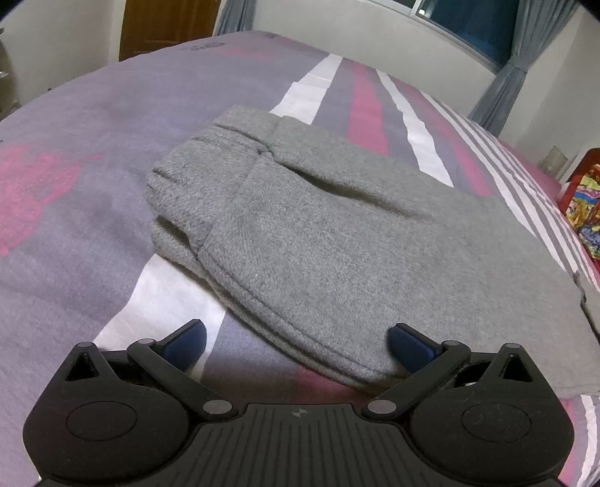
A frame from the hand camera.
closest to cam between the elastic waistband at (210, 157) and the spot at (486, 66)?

Checking the elastic waistband at (210, 157) against the spot at (486, 66), the one with less depth is the elastic waistband at (210, 157).

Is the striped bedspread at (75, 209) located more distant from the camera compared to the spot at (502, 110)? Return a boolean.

False

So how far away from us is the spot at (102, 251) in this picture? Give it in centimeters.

In this image, the depth of the spot at (102, 251) is roughly 12.0 cm.

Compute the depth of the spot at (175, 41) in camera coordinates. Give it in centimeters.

The distance from the camera to the spot at (175, 41) is 134.5 cm.

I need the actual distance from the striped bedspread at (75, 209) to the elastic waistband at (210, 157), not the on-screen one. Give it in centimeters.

The distance separating the striped bedspread at (75, 209) and the elastic waistband at (210, 157) is roughly 9.1 cm.

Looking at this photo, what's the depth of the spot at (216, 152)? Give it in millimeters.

Relative to the camera, the spot at (216, 152) sits at a depth of 154 mm.

